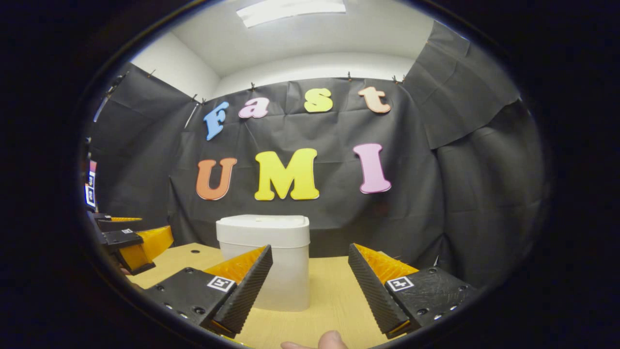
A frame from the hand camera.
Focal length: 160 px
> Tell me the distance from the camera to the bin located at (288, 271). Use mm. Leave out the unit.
261
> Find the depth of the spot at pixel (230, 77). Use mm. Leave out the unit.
1436
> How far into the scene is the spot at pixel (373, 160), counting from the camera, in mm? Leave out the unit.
742
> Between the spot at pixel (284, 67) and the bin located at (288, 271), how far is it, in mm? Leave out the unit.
1995
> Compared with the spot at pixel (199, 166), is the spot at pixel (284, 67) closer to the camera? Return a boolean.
false
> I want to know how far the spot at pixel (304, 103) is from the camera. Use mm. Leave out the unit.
895
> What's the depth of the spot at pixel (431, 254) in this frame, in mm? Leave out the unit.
599
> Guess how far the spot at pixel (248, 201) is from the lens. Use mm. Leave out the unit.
785
